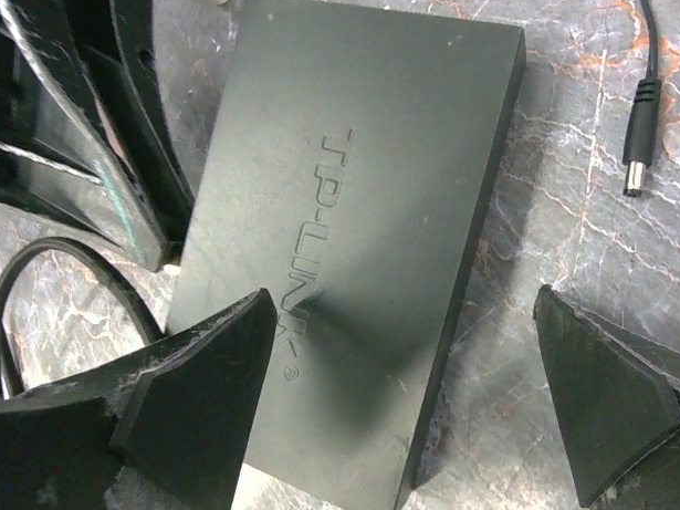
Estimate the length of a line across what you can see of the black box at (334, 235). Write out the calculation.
Actual size ≈ 15.7 cm
Endpoints: (273, 475), (391, 11)
Size in pixels = √((391 − 273)² + (475 − 11)²) = 479 px
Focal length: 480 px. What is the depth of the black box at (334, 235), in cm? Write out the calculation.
Depth = focal length × actual size ÷ size in pixels = 480 × 15.7 ÷ 479 = 15.7 cm
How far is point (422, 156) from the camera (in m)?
0.148
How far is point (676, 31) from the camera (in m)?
0.144
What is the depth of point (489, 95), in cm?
14.0
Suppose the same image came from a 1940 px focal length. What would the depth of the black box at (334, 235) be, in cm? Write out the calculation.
Depth = focal length × actual size ÷ size in pixels = 1940 × 15.7 ÷ 479 = 63.6 cm
